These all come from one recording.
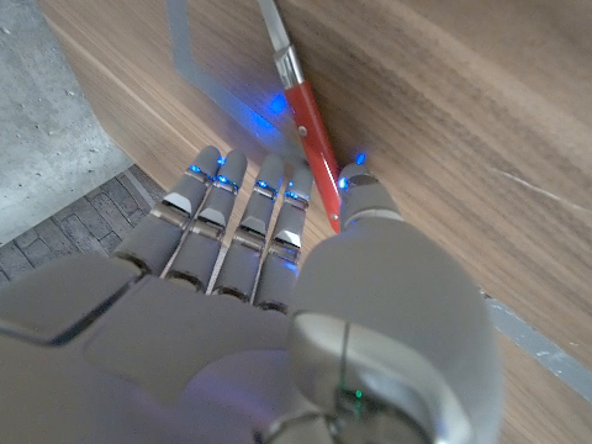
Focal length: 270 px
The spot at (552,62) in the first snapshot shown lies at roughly 0.084 metres from the camera.
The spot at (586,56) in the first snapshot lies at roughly 0.080 metres from the camera.
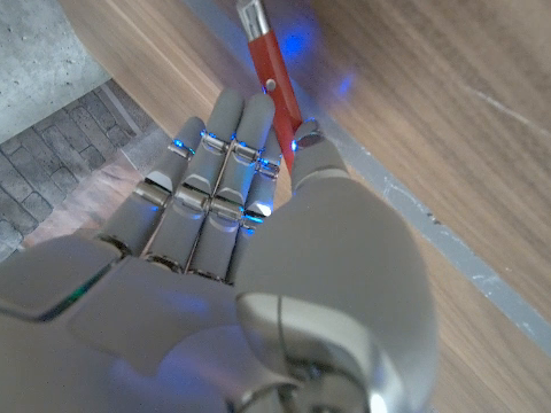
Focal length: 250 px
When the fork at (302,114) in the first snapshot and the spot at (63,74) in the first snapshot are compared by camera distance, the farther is the spot at (63,74) in the first snapshot.
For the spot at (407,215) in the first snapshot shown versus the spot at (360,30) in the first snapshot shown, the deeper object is the spot at (407,215) in the first snapshot shown.
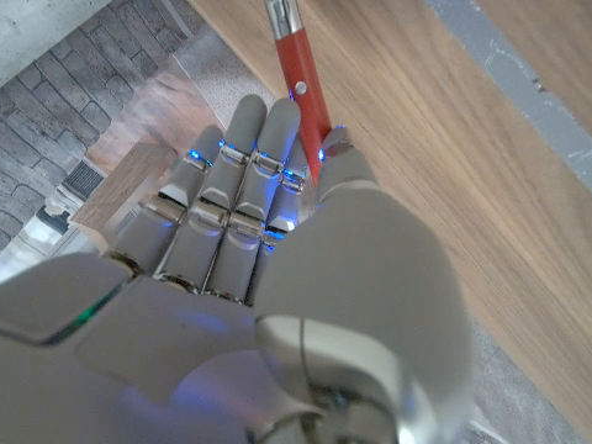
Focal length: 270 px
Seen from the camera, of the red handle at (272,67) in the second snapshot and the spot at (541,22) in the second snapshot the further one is the red handle at (272,67) in the second snapshot.
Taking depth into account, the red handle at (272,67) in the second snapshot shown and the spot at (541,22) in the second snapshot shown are 0.091 metres apart.
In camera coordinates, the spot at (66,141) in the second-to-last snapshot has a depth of 0.335 metres.
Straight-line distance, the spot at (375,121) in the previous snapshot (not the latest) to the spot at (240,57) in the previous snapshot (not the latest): 0.095 metres.
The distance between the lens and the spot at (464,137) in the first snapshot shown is 0.111 metres.
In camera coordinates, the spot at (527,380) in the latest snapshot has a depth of 0.514 metres.
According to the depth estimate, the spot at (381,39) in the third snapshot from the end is 0.106 metres from the camera.
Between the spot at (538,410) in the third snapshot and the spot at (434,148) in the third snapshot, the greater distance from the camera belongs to the spot at (538,410) in the third snapshot.
